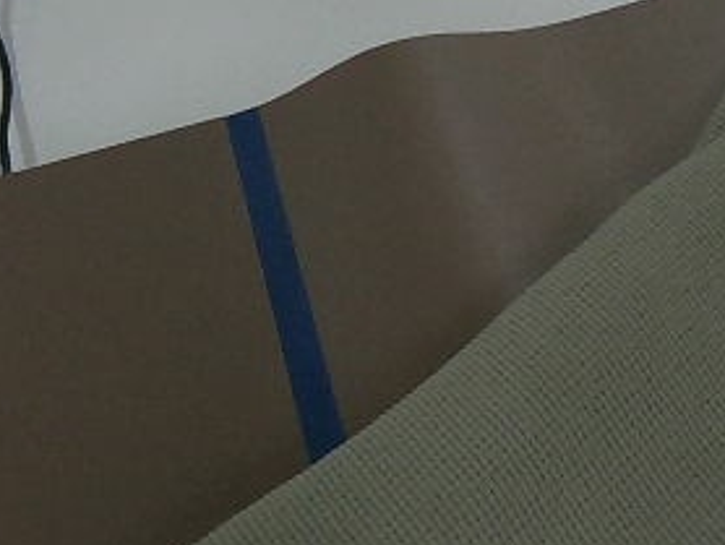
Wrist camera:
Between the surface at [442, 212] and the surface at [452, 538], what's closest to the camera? surface at [452, 538]
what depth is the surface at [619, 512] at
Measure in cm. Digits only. 28.3
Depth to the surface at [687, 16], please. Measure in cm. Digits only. 35.9
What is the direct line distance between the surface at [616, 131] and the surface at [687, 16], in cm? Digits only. 4.9
